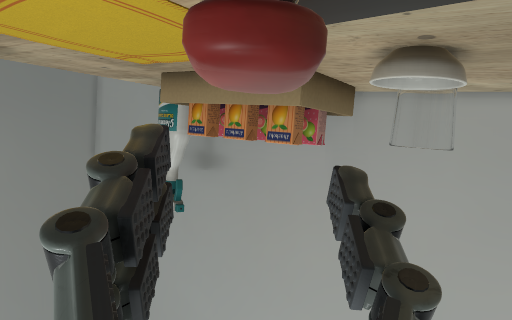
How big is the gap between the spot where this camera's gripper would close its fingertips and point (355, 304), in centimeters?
5.8

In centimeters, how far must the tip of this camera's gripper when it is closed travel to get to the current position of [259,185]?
67.4

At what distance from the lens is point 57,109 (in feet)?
3.524

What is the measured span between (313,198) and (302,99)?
32.0 cm

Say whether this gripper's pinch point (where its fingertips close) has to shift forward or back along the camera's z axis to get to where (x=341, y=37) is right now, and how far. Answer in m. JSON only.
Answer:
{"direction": "forward", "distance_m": 0.169}

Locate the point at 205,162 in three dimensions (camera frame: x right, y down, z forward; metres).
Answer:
(-0.125, 0.006, 0.910)

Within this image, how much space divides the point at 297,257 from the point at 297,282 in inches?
2.09

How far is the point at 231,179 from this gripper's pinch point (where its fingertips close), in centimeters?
72.1

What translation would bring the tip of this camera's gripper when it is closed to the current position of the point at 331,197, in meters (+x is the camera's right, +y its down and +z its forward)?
(0.032, 0.004, 0.002)

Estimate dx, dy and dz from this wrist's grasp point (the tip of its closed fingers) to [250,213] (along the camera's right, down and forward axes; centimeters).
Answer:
(-1.1, 11.1, 68.9)

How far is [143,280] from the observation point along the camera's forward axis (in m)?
0.108

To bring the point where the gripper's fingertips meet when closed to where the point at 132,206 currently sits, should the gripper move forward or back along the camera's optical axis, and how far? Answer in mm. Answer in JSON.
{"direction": "back", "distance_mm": 50}

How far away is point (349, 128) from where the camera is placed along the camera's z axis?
696 mm

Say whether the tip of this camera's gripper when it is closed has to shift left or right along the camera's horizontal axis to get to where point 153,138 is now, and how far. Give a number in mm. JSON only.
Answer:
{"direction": "left", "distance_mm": 34}

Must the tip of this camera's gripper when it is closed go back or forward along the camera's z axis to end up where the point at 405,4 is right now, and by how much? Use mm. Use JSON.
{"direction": "forward", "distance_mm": 50}

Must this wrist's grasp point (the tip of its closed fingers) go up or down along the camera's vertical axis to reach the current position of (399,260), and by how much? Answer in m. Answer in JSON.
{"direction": "down", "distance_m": 0.017}

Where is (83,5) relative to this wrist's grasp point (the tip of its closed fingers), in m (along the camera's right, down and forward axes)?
(-0.128, -0.128, 0.130)

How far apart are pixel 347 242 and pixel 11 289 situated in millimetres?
1203

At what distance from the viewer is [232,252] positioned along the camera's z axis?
86.8 centimetres

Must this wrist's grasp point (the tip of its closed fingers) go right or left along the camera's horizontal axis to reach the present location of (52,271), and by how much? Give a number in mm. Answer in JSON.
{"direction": "left", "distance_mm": 46}
